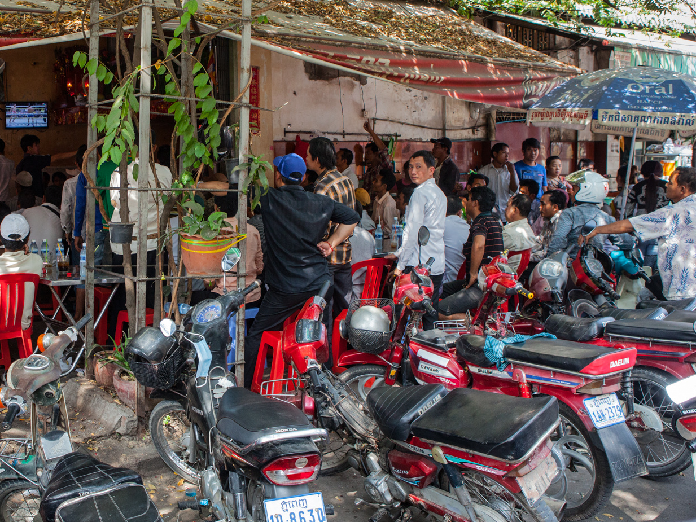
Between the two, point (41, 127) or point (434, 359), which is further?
point (41, 127)

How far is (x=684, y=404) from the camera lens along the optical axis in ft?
9.74

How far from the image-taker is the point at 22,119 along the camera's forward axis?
31.0 feet

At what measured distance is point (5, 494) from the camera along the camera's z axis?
2822mm

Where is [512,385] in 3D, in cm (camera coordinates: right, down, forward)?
(92, 70, 355)

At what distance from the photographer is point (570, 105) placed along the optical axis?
6.55 m

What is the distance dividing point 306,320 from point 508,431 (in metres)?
1.29

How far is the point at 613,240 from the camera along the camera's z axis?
5.58 meters

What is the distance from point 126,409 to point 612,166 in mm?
11752

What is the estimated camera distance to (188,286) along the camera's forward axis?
4.42 m

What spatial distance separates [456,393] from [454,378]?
29.0 inches

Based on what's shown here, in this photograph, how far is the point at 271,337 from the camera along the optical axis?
14.4ft

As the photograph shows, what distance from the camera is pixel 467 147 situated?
37.6 feet

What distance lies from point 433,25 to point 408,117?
2.29 m

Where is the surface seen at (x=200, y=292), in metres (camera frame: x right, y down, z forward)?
(-1.14, 0.24, 4.94)

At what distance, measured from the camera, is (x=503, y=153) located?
384 inches

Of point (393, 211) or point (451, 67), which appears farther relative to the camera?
point (393, 211)

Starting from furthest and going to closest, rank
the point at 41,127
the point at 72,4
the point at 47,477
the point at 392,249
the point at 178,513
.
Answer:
the point at 41,127 > the point at 392,249 > the point at 72,4 > the point at 178,513 > the point at 47,477

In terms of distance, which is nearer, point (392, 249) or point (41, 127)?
point (392, 249)

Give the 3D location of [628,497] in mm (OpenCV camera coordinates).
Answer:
(1620, 1366, 3682)

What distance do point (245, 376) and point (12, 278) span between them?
1.84m

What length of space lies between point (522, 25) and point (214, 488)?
1047 centimetres

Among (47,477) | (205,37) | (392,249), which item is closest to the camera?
(47,477)
